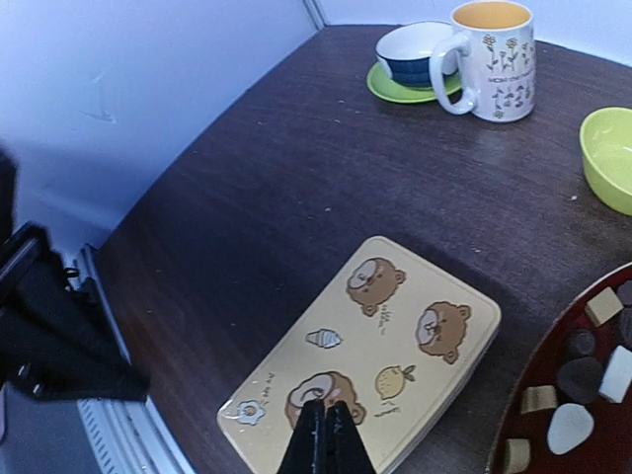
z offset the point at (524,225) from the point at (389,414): 7.9cm.
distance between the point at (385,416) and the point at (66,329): 17.6cm.
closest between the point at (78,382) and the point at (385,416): The point at (78,382).
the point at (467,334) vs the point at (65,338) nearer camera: The point at (65,338).
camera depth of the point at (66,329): 11.3cm.
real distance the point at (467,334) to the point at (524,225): 13.4cm.
